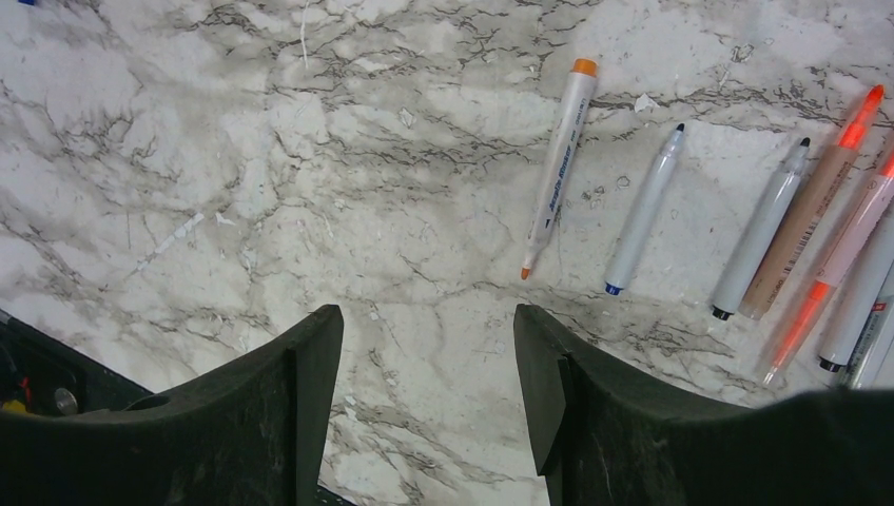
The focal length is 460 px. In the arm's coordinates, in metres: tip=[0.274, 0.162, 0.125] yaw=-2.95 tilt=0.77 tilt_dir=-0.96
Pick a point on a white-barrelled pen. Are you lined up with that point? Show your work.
White-barrelled pen: at (638, 227)
Where the gripper would land if lowered straight down: (510, 253)
Gap right in the picture ≈ 0.064 m
Gap up in the picture ≈ 0.017 m
Picture right, in the arm's axes = (cos(yaw), sin(yaw)) = (cos(-2.95), sin(-2.95)) = (-0.982, -0.190)
Picture up, in the arm's axes = (-sin(yaw), cos(yaw)) = (0.190, -0.982)
Move = gap right * picture right + gap up * picture up = 0.064 * (-0.982, -0.190) + 0.017 * (0.190, -0.982) = (-0.060, -0.029) m
New position = tip + move = (0.274, 0.162) + (-0.060, -0.029) = (0.214, 0.133) m
Length of the move = sqrt((-0.060)^2 + (-0.029)^2) = 0.067 m
Lined up (within 0.02 m)? 0.067 >= 0.02, so no
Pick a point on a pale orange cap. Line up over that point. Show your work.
Pale orange cap: at (585, 65)
Where the gripper would land if lowered straight down: (510, 253)
Gap right in the picture ≈ 0.037 m
Gap up in the picture ≈ 0.093 m
Picture right, in the arm's axes = (cos(yaw), sin(yaw)) = (cos(-2.95), sin(-2.95)) = (-0.982, -0.190)
Picture up, in the arm's axes = (-sin(yaw), cos(yaw)) = (0.190, -0.982)
Move = gap right * picture right + gap up * picture up = 0.037 * (-0.982, -0.190) + 0.093 * (0.190, -0.982) = (-0.019, -0.098) m
New position = tip + move = (0.274, 0.162) + (-0.019, -0.098) = (0.255, 0.064) m
Length of the move = sqrt((-0.019)^2 + (-0.098)^2) = 0.100 m
Lined up before the move (within 0.02 m)? 0.100 >= 0.02, so no
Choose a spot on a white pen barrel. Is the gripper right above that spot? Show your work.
White pen barrel: at (830, 353)
Where the gripper would land if lowered straight down: (510, 253)
Gap right in the picture ≈ 0.150 m
Gap up in the picture ≈ -0.036 m
Picture right, in the arm's axes = (cos(yaw), sin(yaw)) = (cos(-2.95), sin(-2.95)) = (-0.982, -0.190)
Picture up, in the arm's axes = (-sin(yaw), cos(yaw)) = (0.190, -0.982)
Move = gap right * picture right + gap up * picture up = 0.150 * (-0.982, -0.190) + (-0.036) * (0.190, -0.982) = (-0.154, 0.007) m
New position = tip + move = (0.274, 0.162) + (-0.154, 0.007) = (0.120, 0.169) m
Length of the move = sqrt((-0.154)^2 + 0.007^2) = 0.154 m
Lined up (within 0.02 m)? 0.154 >= 0.02, so no
